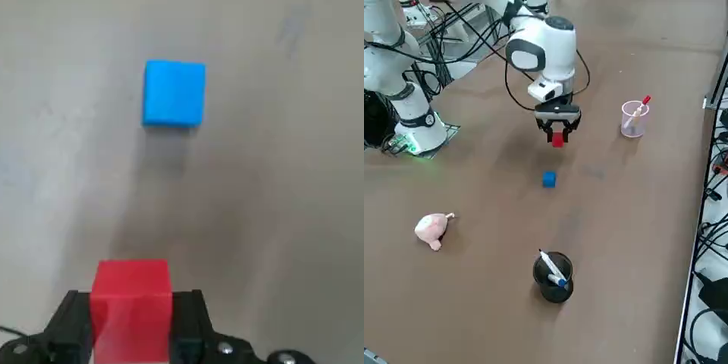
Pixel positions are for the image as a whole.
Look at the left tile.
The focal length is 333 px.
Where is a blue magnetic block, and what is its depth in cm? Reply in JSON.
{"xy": [172, 93], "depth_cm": 19.5}
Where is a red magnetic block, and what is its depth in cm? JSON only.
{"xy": [129, 311], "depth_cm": 12.7}
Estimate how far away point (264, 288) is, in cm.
25.5
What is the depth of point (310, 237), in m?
0.253
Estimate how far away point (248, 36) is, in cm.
22.9
